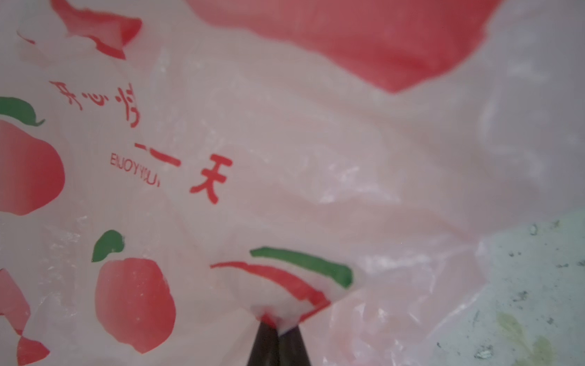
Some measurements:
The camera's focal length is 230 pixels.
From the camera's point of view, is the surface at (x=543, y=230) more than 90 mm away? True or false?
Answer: True.
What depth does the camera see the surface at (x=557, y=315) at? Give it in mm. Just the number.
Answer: 207
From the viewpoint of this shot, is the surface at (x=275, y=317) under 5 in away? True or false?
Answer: True.
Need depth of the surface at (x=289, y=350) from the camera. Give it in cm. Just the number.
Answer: 6.9
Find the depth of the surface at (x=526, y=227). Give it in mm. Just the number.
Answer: 209
